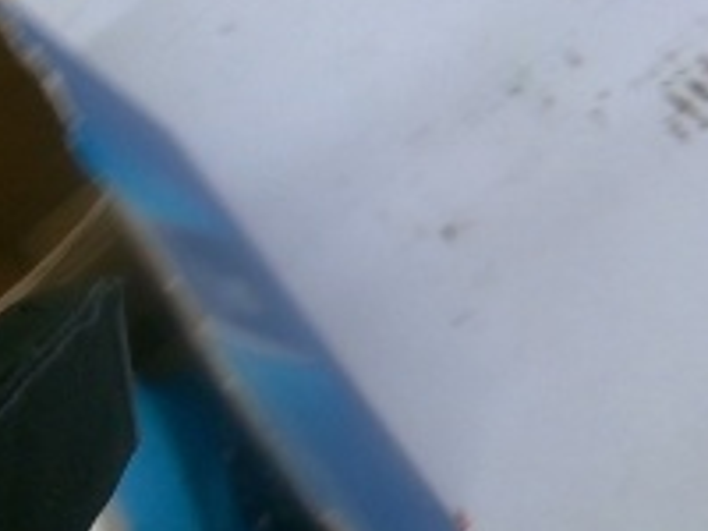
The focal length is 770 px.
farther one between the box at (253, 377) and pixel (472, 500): pixel (472, 500)
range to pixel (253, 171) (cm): 38
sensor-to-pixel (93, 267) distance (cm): 22
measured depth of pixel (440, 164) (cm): 37
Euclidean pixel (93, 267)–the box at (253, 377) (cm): 6
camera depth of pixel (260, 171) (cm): 38
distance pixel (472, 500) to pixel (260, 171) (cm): 19
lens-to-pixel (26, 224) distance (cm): 38
